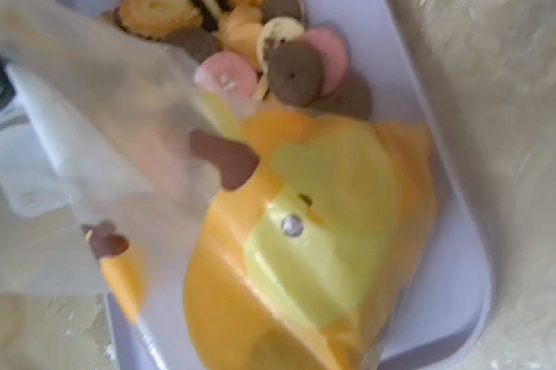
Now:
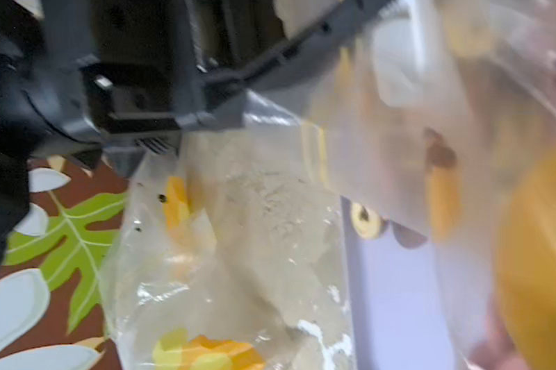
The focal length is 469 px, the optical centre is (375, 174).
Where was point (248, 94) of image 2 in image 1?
moved
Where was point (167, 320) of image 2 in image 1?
out of view
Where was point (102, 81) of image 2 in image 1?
out of view
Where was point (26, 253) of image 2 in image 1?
out of view
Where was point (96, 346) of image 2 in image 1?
out of view
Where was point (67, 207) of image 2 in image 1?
out of view
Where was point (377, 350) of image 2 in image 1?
out of view
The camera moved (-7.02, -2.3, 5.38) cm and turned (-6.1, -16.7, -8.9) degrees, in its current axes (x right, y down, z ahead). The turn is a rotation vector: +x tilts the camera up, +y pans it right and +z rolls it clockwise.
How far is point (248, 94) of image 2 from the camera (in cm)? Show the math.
In image 1: it moved, so can't triangulate
Depth by eye ≈ 15.7 cm
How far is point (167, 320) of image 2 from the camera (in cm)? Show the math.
In image 1: out of view, so can't triangulate
Depth by eye ≈ 39.5 cm
